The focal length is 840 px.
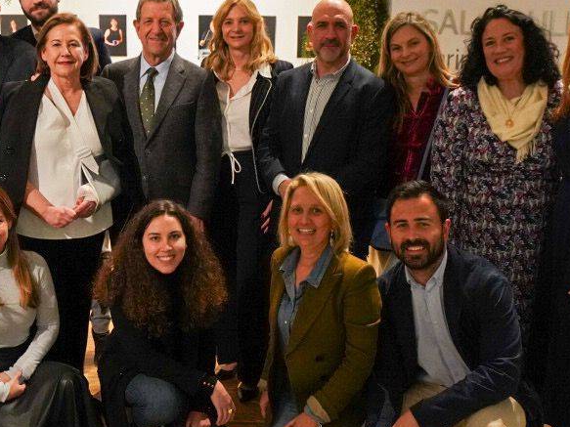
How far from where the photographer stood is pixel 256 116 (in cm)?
324

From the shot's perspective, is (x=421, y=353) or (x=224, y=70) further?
(x=224, y=70)

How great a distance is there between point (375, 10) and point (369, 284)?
6.35 feet

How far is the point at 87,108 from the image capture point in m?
2.98

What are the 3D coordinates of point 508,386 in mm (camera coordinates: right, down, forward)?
(627, 489, 2456)

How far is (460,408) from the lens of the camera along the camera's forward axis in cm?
242

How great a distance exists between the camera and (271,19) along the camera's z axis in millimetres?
6881

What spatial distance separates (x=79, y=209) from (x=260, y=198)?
720mm

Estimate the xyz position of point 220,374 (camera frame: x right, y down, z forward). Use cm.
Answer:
(-25, 61, 316)

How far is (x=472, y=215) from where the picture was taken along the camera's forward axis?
2816 millimetres

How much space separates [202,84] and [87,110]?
1.42ft

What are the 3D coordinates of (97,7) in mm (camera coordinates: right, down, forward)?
(-1577, -1729, 6875)

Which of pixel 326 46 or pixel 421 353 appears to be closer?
pixel 421 353

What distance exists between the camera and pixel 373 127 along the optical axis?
121 inches

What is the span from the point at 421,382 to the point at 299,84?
120cm

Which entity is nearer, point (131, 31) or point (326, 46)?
point (326, 46)

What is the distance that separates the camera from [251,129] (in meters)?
3.25

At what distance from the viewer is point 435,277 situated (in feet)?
8.38

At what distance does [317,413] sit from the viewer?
8.42 feet

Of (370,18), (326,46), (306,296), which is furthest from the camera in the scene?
(370,18)

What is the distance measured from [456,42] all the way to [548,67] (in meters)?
1.37

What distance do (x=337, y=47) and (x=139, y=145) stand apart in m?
0.82

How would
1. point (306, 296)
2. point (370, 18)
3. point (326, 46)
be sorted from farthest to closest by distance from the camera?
point (370, 18)
point (326, 46)
point (306, 296)
